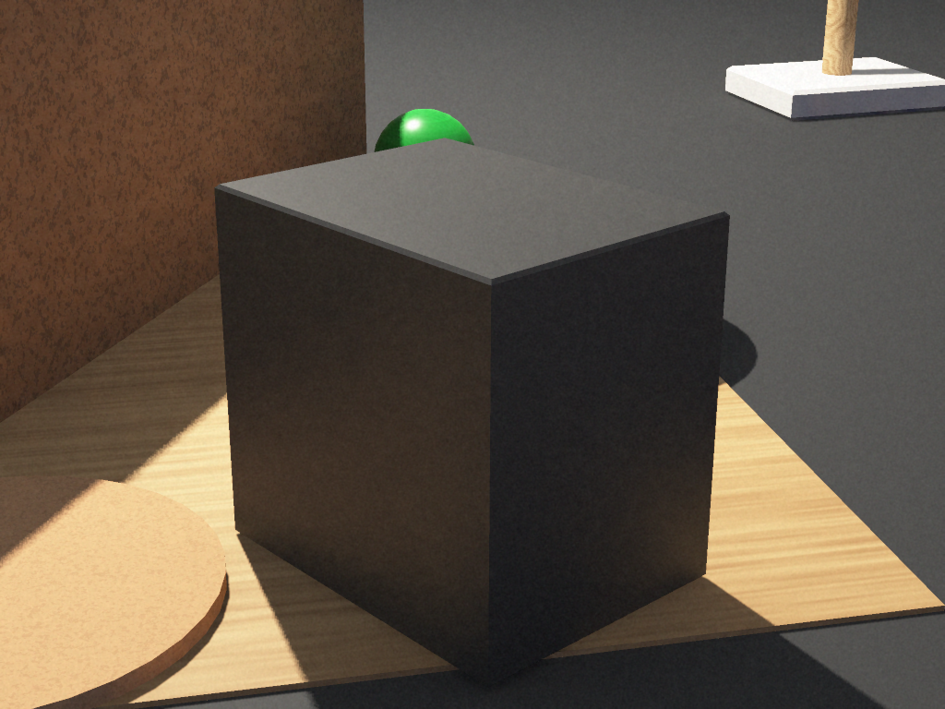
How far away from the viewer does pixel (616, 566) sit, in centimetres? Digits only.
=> 30.1
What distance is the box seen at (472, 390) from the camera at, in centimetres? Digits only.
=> 26.6
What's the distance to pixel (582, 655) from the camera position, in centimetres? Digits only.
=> 29.8
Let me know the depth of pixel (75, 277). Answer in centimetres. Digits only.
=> 42.6
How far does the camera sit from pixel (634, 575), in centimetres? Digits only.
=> 30.7
